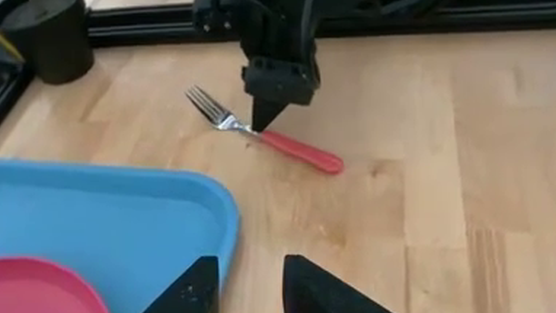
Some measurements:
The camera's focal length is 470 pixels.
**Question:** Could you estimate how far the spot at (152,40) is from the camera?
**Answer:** 65.3 centimetres

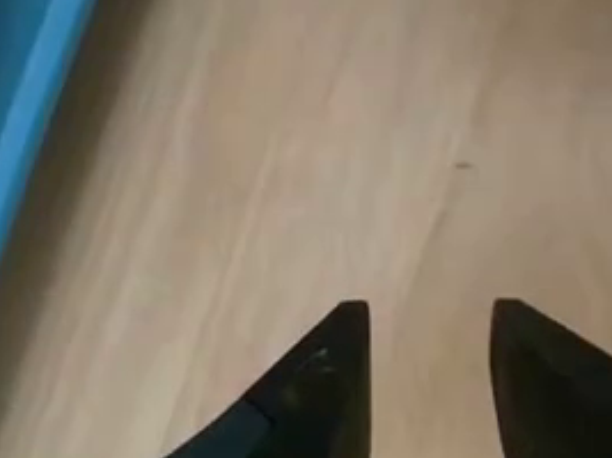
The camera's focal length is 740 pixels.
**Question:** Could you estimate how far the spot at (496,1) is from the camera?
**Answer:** 17.2 centimetres

